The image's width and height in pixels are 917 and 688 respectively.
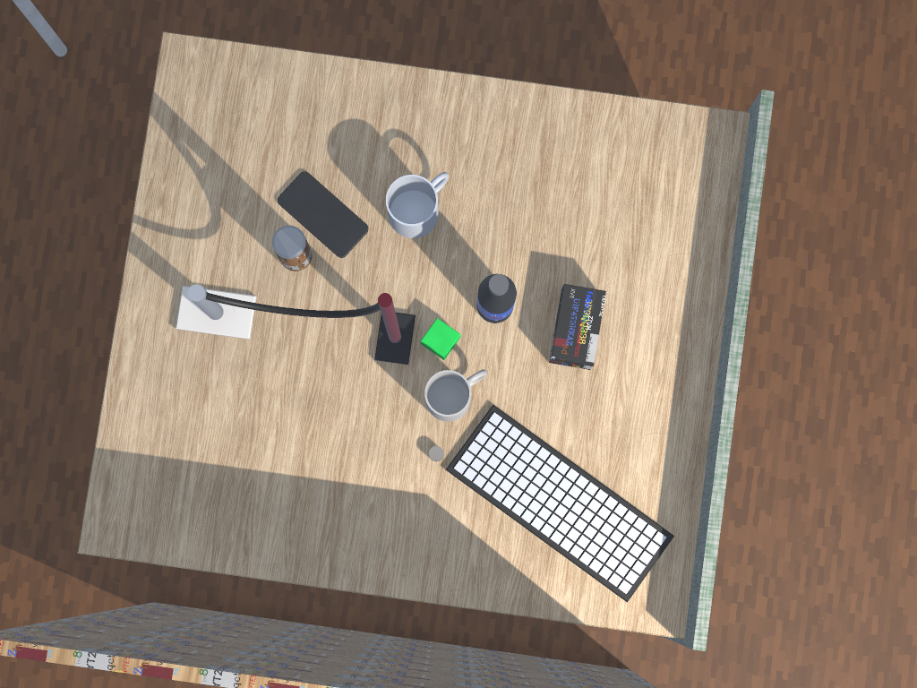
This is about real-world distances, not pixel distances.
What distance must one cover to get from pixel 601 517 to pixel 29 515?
1.455m

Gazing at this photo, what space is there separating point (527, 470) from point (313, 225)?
20.84 inches

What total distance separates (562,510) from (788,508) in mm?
1066

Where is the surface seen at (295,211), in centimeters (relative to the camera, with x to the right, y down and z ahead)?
(-26.7, -21.6, 290.8)

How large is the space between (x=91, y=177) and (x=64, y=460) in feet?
2.004

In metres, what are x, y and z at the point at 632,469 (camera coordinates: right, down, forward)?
(0.281, 0.203, 2.871)

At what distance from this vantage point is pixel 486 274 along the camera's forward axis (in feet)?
9.534

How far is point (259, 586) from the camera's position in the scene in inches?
147.39

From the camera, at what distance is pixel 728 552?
147.85 inches

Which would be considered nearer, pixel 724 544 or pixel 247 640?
pixel 247 640

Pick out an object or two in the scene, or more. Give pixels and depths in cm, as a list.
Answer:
- mug [450, 394]: 287.9 cm
- block [441, 339]: 284.7 cm

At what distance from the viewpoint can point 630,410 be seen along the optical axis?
2882mm

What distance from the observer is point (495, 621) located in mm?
3737

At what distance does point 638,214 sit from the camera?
2.918 meters

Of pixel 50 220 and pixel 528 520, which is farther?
pixel 50 220

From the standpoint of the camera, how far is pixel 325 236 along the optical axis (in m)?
2.904

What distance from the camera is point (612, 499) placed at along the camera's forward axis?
284.8 centimetres

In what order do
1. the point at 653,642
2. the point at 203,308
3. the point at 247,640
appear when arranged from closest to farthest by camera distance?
the point at 203,308 < the point at 247,640 < the point at 653,642
